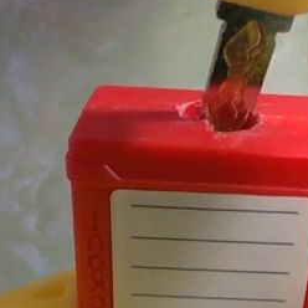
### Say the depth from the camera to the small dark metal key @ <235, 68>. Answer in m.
It's roughly 0.061 m from the lens.

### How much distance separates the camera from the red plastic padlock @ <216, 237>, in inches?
Approximately 2.5 in.

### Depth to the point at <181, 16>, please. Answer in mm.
Roughly 190 mm from the viewpoint.

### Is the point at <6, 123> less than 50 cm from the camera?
Yes

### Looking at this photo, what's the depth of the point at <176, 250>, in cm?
Close to 6.5 cm.

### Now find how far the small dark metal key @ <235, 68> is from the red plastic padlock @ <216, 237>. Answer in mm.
~22 mm

